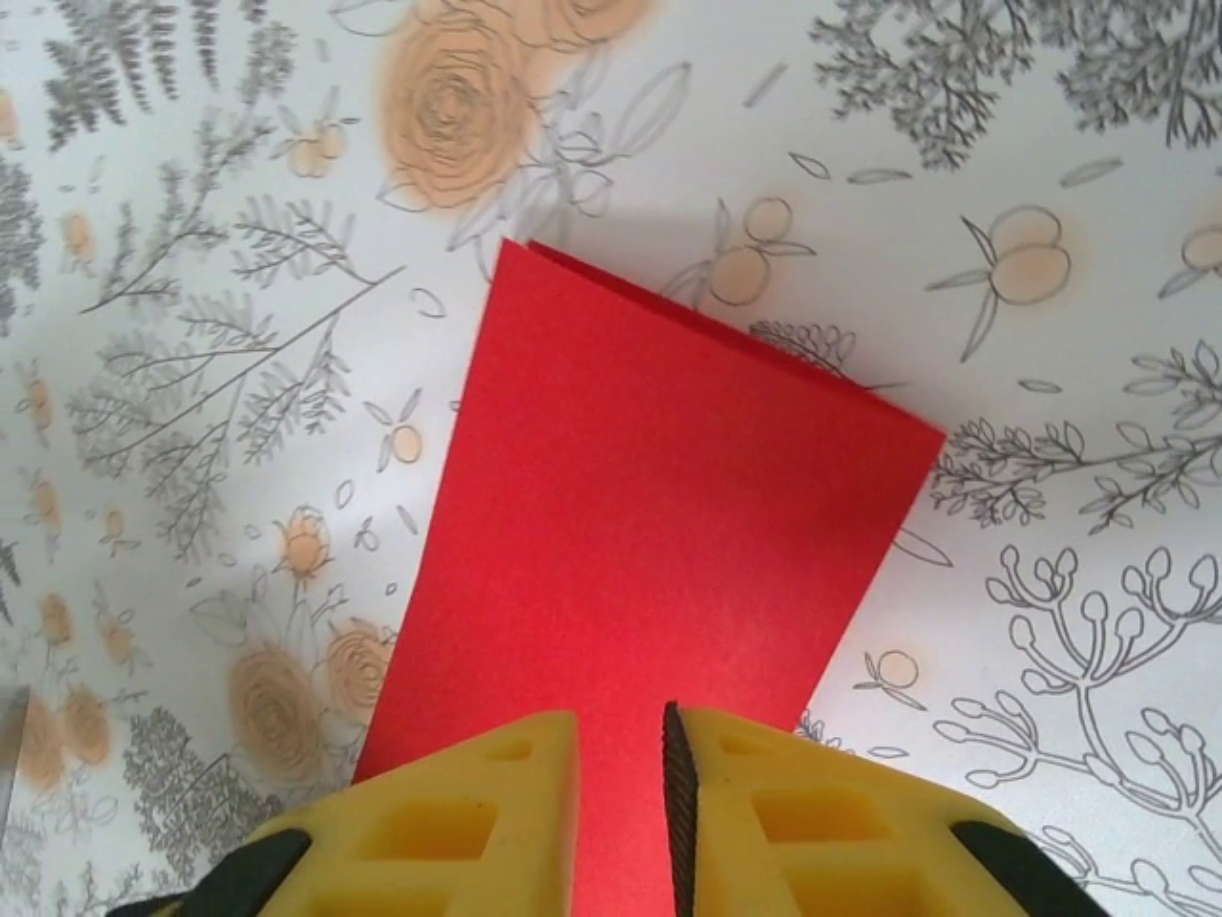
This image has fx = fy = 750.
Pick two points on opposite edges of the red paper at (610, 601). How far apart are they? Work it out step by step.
Real size: about 9.1 cm
Edges: (434, 520), (810, 693)
Apparent size = sqrt((810 - 434)^2 + (693 - 520)^2) = 414 px
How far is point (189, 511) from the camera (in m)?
0.223
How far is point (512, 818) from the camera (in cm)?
6.5
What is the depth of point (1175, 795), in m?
0.114
